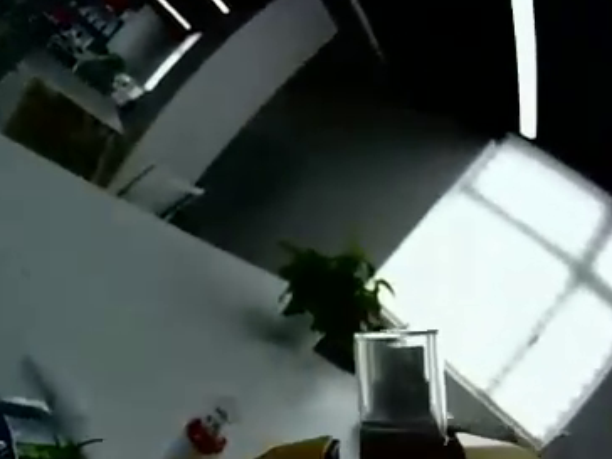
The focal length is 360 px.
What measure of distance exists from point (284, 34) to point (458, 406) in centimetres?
301.8

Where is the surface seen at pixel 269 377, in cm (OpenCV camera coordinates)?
(-9.5, 34.1, 78.6)

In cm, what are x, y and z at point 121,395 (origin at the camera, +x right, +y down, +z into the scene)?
(-27.5, 21.5, 41.7)

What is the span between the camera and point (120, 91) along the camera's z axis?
13.169ft

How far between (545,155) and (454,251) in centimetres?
108.0

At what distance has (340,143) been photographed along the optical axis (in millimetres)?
3096

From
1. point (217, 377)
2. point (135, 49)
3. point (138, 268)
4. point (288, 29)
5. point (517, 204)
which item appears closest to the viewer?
point (217, 377)

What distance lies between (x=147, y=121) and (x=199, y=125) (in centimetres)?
43.2

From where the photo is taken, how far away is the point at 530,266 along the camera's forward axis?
2030 mm

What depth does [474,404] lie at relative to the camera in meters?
1.840

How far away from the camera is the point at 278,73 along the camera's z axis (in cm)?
280.4

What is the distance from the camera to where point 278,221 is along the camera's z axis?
3.065 meters

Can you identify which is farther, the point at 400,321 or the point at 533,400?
the point at 400,321

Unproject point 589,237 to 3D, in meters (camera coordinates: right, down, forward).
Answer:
(1.897, -0.018, 1.865)

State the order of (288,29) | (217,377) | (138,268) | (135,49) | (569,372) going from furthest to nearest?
1. (135,49)
2. (288,29)
3. (569,372)
4. (138,268)
5. (217,377)

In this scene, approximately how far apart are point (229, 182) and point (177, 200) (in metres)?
2.109

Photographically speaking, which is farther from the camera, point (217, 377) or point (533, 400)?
point (533, 400)

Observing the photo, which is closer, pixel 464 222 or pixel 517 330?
pixel 517 330

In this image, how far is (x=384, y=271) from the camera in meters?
2.513

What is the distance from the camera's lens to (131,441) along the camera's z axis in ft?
1.168

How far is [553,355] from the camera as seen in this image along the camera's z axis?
5.678 feet

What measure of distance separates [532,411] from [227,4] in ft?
18.004

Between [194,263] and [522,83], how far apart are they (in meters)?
2.023
